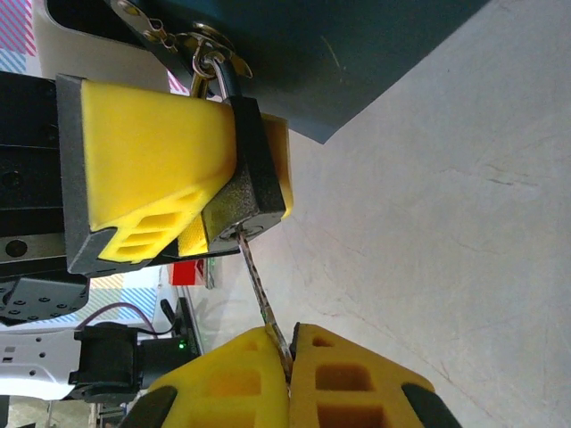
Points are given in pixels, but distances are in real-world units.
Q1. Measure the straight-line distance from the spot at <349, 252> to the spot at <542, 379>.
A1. Straight line: 106 millimeters.

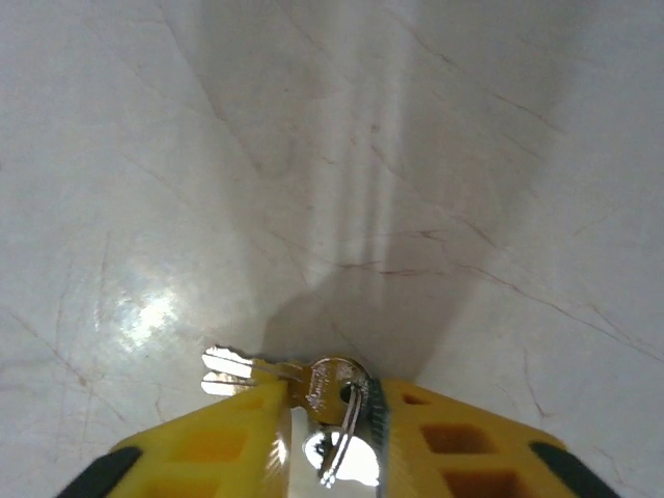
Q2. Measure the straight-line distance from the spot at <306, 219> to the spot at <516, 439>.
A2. Straight line: 56 millimeters.

